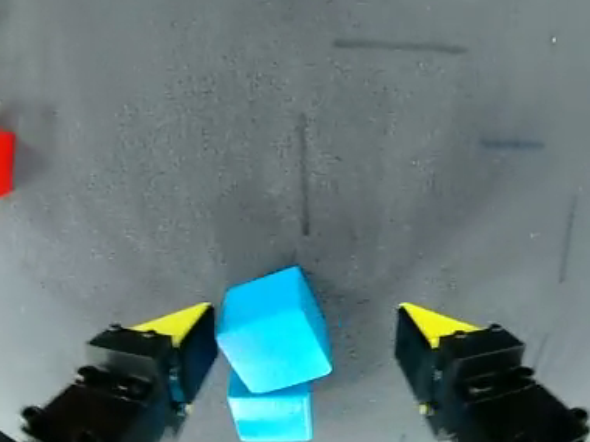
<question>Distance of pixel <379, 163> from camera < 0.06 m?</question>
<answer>no</answer>
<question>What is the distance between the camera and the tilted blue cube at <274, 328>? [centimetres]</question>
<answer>About 9.4 cm from the camera.</answer>
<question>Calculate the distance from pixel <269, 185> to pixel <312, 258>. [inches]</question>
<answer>1.2 in</answer>
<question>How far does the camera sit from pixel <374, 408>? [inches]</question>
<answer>The camera is 5.6 in from pixel <374, 408>.</answer>
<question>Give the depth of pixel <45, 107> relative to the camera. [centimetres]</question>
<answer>Somewhere near 10.5 cm.</answer>
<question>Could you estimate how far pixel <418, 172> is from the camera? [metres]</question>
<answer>Looks like 0.111 m.</answer>
